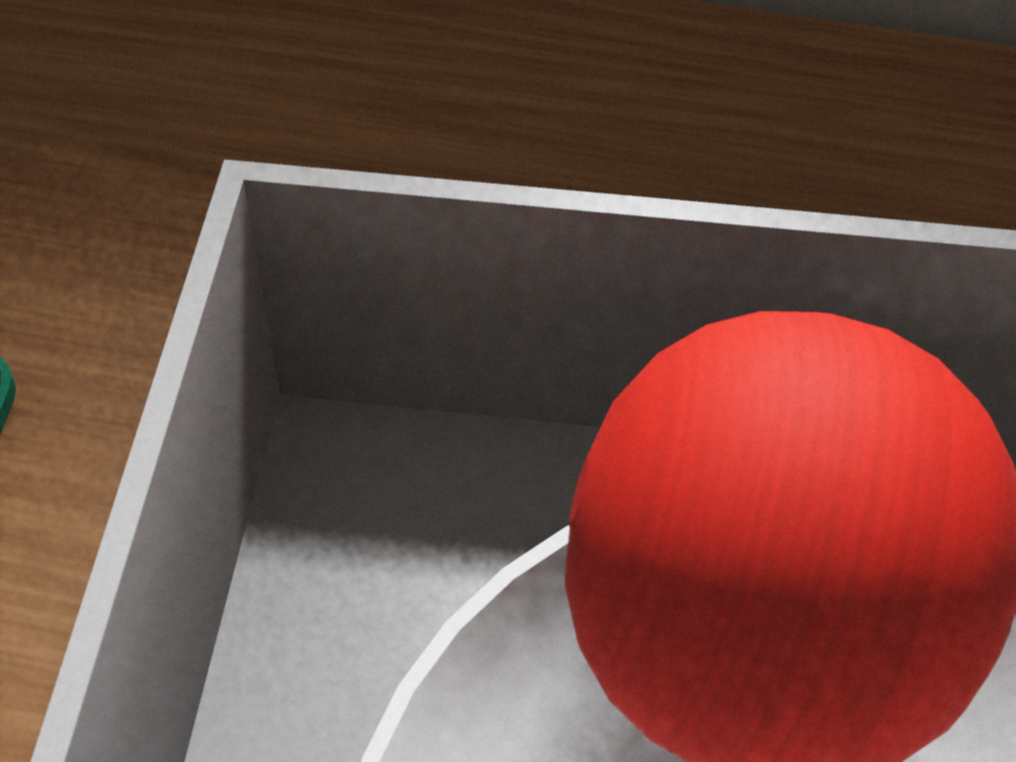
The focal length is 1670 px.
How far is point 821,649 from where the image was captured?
25.0 centimetres

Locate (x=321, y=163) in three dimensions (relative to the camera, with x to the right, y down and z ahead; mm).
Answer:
(-50, -58, 450)

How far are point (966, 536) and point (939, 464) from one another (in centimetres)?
1.2

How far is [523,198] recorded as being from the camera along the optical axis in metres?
0.34

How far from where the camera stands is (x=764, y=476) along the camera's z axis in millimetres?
252

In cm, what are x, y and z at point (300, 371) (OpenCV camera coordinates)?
(-4.8, -0.2, 38.9)

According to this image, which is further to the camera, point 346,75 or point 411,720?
point 346,75

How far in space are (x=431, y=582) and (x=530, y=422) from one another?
1.93 inches

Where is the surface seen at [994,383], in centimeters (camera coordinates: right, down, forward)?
(10.5, 0.0, 36.3)

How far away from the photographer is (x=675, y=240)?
0.34 metres

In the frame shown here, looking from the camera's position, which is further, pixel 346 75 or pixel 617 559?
pixel 346 75

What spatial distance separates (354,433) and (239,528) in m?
0.04

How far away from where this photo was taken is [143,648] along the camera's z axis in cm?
30.1

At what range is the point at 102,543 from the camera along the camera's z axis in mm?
287

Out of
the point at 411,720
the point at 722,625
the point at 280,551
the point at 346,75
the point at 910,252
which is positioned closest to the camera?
the point at 722,625

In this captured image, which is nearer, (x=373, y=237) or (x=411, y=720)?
(x=411, y=720)

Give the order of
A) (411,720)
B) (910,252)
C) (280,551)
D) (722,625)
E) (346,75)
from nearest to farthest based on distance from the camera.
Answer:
(722,625), (411,720), (910,252), (280,551), (346,75)

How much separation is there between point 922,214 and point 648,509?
209mm

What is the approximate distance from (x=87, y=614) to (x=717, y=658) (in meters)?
0.10

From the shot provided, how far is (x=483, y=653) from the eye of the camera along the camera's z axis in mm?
314

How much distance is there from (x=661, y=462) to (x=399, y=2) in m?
0.27

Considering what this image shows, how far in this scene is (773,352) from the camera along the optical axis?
0.873 ft

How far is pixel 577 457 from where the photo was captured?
38.7 cm
